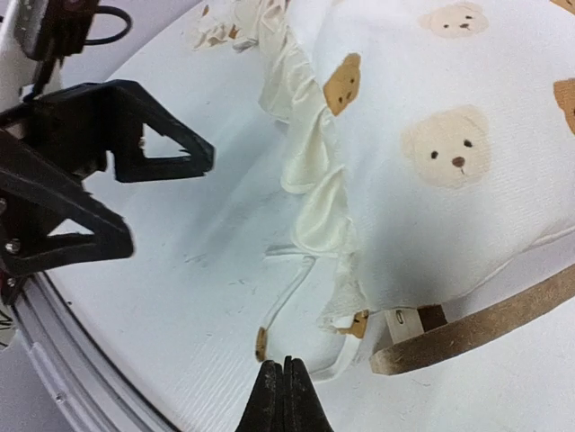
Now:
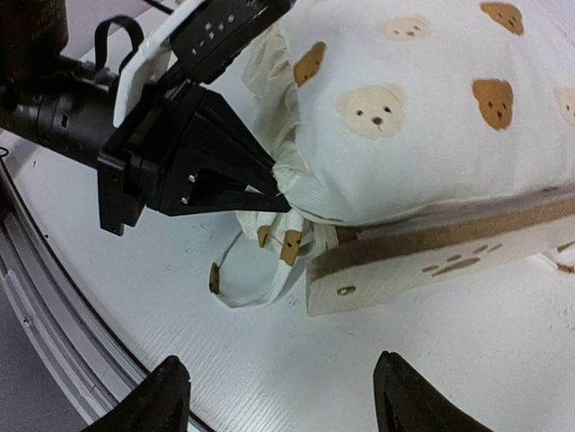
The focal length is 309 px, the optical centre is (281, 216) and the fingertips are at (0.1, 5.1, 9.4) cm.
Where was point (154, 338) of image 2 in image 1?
[203, 413]
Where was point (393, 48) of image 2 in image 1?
[450, 50]
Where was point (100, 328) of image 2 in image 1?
[142, 406]
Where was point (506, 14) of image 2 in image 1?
out of view
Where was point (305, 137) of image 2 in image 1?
[361, 196]
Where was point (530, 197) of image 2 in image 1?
out of view
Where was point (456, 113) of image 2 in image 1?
[545, 133]
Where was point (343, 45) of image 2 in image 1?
[385, 55]
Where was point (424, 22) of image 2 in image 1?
[475, 8]
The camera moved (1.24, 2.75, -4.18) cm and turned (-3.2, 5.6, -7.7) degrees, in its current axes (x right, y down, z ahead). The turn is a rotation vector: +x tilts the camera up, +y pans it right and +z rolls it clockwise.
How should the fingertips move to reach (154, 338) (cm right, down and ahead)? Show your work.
In image 1: (203, 413)
Lens distortion: too large to triangulate
Depth by eye ≈ 26.8 cm
Right of the camera ≈ -12.3 cm
Down from the camera ≈ 11.9 cm
Offset = (right, down, depth) - fingertips = (-12.3, 11.9, 26.8) - (0.1, 5.1, 9.4) = (-12.4, 6.8, 17.4) cm
Would closing now pinch that exact spot? no
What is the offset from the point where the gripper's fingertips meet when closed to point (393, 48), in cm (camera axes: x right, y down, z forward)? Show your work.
In image 1: (450, 50)
Lens distortion: too large to triangulate
Depth by eye ≈ 15.9 cm
Right of the camera ≈ 6.8 cm
Down from the camera ≈ -10.2 cm
Offset = (right, down, depth) - fingertips = (6.8, -10.2, 15.9) - (0.1, 5.1, 9.4) = (6.7, -15.3, 6.5) cm
Would closing now pinch that exact spot? no
